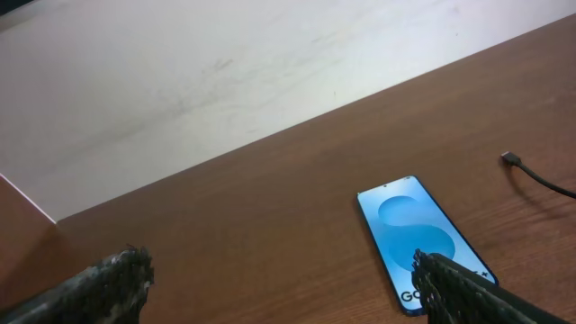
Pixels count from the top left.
Q: need to line the fingers up with the phone at (418,237), which way, left or right?
A: Measured against the claw, the phone at (418,237) lies right.
Q: Measured only along the gripper's pointing direction, how far away from the fingertips is the phone at (418,237)? (in centimetres)
A: The axial distance from the jaws to the phone at (418,237) is 15.1 cm.
